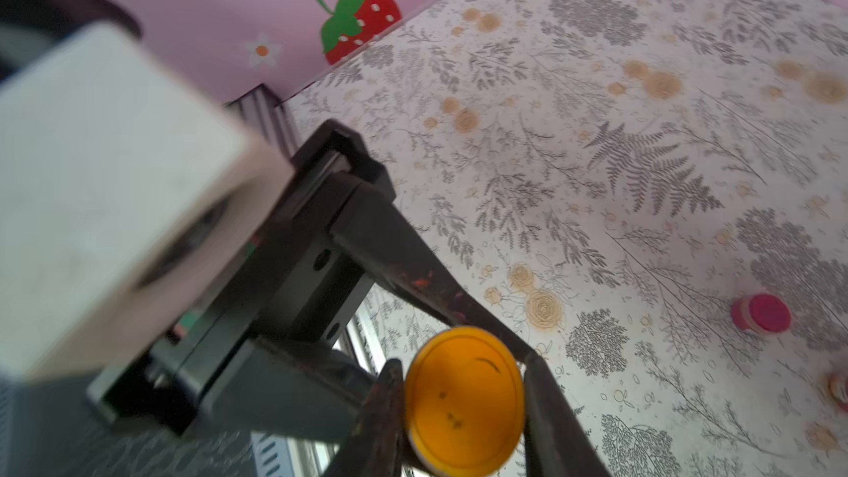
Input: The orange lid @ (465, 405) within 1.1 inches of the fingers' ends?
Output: Yes.
